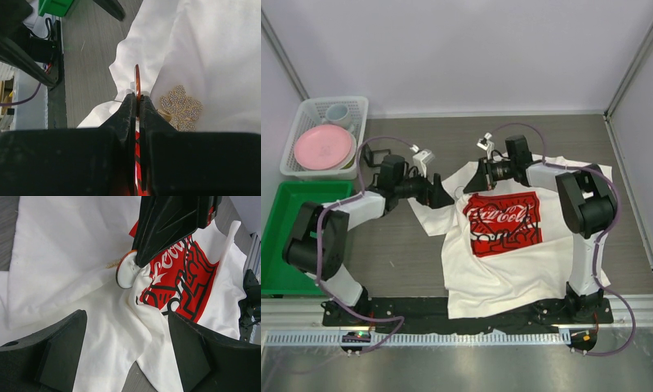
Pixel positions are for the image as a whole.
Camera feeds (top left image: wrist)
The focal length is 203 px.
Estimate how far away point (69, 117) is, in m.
0.419
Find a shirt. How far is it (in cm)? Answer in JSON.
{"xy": [220, 44], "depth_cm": 18.2}
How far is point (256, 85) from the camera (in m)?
0.153
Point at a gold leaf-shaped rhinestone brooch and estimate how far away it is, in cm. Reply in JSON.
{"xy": [181, 108], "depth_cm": 18.3}
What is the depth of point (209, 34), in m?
0.193
